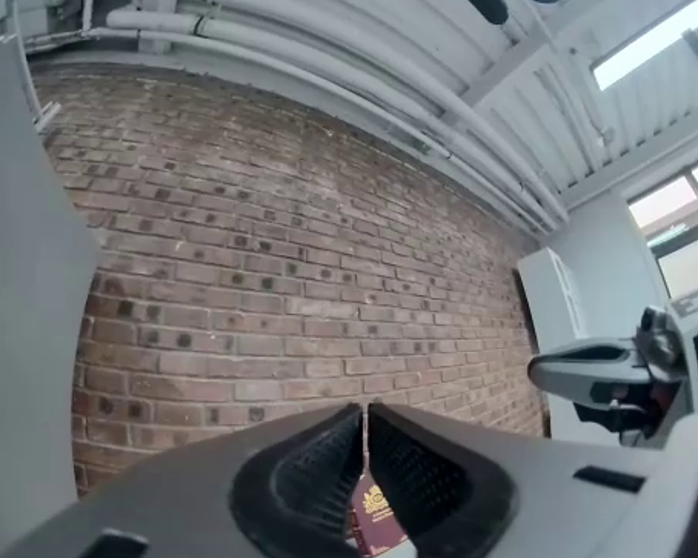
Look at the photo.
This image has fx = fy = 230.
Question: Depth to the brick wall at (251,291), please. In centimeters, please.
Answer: 62 cm or so.

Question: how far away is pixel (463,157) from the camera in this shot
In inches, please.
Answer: Depth: 58 in.

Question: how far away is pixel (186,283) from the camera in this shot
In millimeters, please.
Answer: About 546 mm from the camera.

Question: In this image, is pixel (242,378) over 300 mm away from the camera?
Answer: Yes.

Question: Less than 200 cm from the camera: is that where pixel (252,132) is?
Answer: Yes.

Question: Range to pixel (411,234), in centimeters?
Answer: Close to 106 cm.

